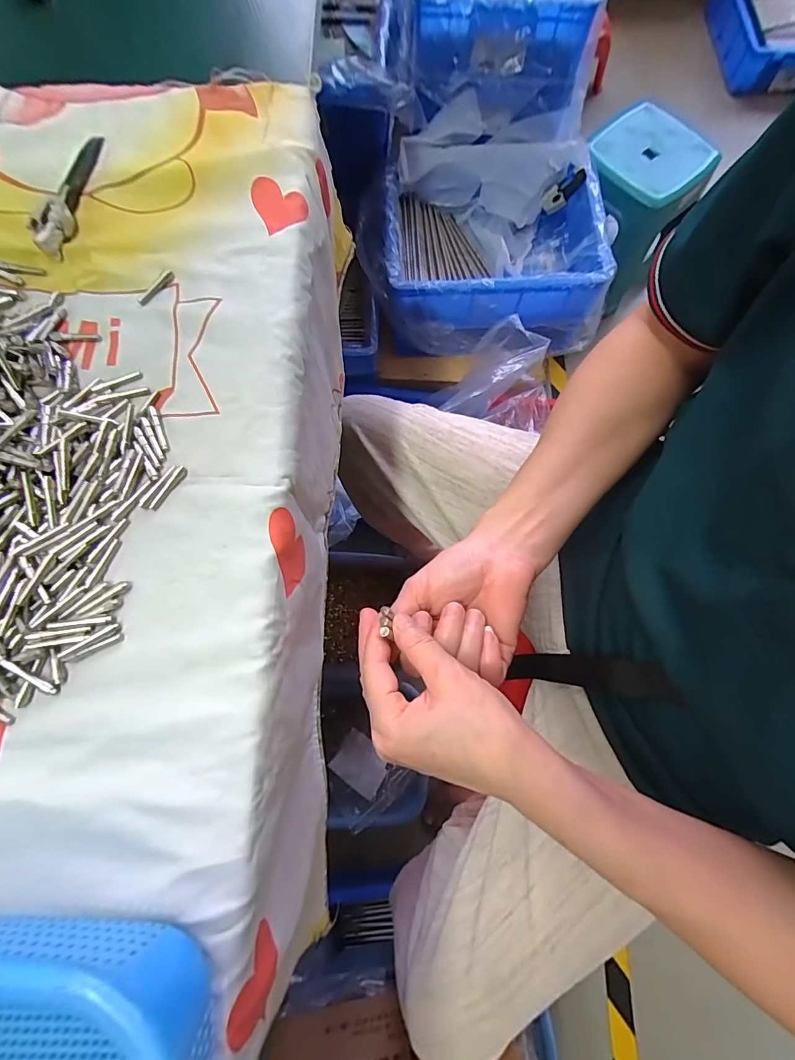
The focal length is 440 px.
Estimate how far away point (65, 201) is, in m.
0.29
